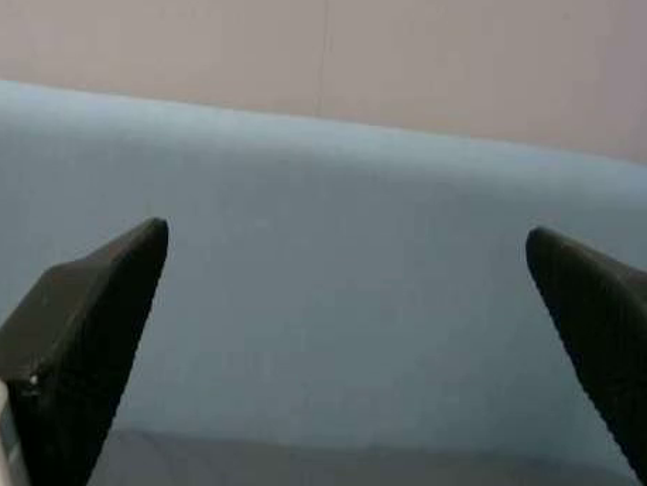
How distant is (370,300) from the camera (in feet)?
1.206

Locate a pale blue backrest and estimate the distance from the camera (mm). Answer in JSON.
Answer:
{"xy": [327, 267], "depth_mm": 358}

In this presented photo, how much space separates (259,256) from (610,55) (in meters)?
0.358

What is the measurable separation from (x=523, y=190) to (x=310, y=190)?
162mm

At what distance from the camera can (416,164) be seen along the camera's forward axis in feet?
1.125

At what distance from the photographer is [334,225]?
34.9cm

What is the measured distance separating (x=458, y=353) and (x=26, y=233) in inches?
13.73

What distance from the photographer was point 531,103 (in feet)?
1.447

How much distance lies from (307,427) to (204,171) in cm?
18.6

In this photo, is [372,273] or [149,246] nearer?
[149,246]

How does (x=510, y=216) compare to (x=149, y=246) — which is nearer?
(x=149, y=246)

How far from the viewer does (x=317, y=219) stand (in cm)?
34.7

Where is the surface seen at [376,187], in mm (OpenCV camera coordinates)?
(39, -31, 344)

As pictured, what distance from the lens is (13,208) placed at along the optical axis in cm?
33.0

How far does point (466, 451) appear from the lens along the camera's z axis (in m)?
0.418

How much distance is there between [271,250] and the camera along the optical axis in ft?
1.151

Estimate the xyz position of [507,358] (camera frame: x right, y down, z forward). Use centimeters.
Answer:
(15.6, 7.3, 39.2)
